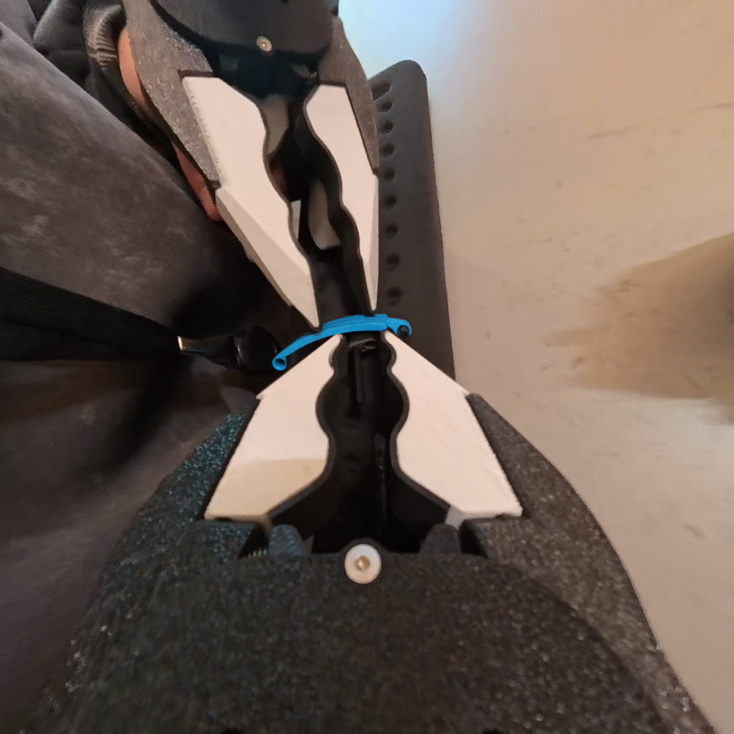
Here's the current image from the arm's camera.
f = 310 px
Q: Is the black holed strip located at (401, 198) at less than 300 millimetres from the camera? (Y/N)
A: Y
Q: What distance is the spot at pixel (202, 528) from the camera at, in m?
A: 0.060 metres
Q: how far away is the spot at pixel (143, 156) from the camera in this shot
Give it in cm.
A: 15.1 centimetres
